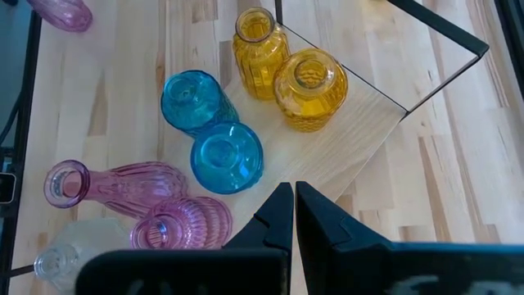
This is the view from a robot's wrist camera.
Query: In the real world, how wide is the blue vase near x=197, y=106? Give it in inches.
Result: ~2.4 in.
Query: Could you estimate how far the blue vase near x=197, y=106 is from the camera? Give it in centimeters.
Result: ~24.9 cm.
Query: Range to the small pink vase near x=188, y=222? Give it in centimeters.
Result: ~22.9 cm.
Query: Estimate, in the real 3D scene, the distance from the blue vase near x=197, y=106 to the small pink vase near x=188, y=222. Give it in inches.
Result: ~4.1 in.
